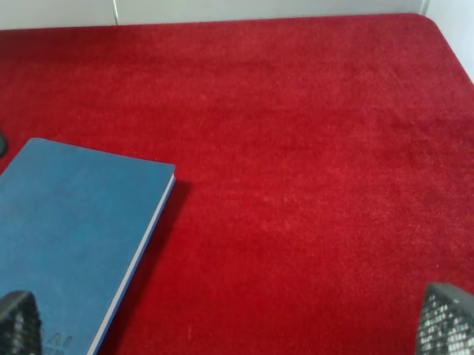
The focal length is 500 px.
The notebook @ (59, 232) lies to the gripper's left.
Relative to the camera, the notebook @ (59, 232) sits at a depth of 16.6 inches.
